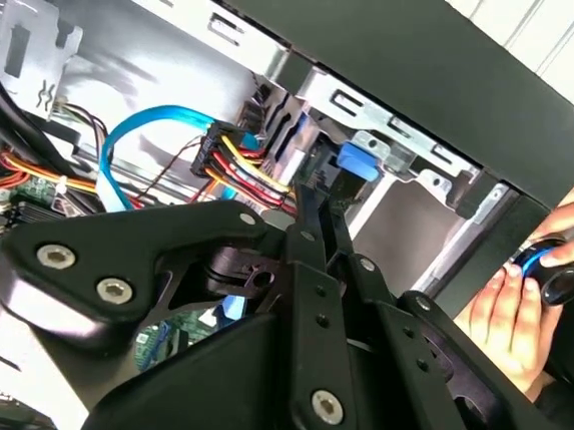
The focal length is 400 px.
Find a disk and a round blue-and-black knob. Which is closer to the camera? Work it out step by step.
Disk: pixel (357, 161), depth ≈ 15.9 cm
Round blue-and-black knob: pixel (554, 280), depth ≈ 36.8 cm
Compare the depths: 15.9 < 36.8
Closer: disk
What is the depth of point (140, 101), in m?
0.288
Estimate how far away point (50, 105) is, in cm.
22.5
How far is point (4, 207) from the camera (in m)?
0.280
